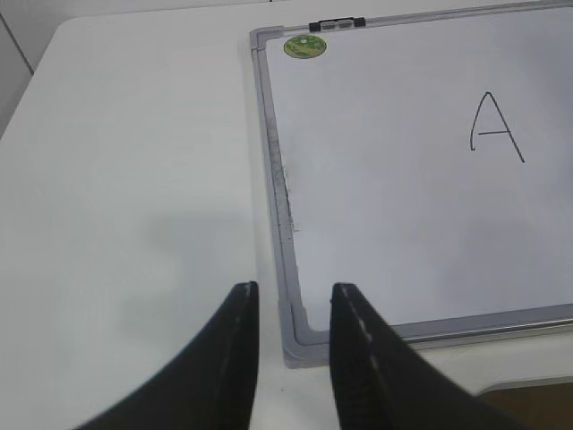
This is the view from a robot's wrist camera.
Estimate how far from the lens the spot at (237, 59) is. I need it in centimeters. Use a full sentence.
The estimated depth of the spot at (237, 59) from the camera is 56.6 centimeters.
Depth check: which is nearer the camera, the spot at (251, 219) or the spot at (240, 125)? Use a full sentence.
Of the spot at (251, 219) and the spot at (240, 125), the camera is closer to the spot at (251, 219).
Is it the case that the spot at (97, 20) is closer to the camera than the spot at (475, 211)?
No.
